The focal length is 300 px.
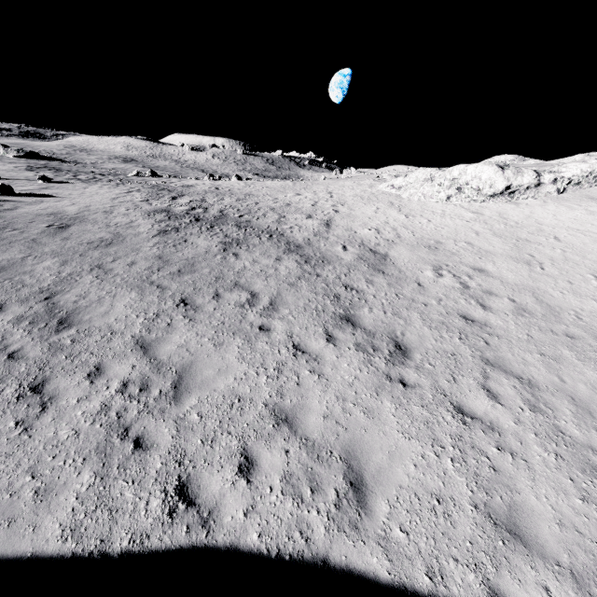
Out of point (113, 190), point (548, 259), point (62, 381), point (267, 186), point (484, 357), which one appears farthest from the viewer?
point (267, 186)

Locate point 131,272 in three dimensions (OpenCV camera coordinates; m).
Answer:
(-6.02, -0.93, 10.79)

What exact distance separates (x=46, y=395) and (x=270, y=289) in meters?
6.68

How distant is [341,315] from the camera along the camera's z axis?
9.65 metres

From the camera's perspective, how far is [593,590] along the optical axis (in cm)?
417

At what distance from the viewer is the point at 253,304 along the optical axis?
388 inches

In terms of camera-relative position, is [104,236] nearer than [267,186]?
Yes

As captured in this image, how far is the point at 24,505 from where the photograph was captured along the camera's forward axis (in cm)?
450

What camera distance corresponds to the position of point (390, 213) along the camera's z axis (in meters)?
21.1

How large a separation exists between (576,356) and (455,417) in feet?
15.4

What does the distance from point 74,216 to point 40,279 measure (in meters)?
8.24

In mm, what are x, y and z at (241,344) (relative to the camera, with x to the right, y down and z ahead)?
(-1542, 1241, 8023)

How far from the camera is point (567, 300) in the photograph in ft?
34.8

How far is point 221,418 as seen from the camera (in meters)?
6.09

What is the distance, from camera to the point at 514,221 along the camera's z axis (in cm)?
1736

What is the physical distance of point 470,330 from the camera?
30.5ft

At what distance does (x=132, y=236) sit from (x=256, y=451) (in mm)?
12470

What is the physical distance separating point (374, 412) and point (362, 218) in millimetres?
15848

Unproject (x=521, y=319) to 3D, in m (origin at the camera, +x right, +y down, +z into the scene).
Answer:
(7.29, 0.68, 9.74)

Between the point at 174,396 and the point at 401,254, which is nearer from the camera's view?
the point at 174,396

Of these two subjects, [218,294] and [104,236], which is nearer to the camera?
[218,294]

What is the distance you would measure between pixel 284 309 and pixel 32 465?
6.66 meters

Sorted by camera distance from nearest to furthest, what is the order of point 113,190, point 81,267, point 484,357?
point 484,357, point 81,267, point 113,190
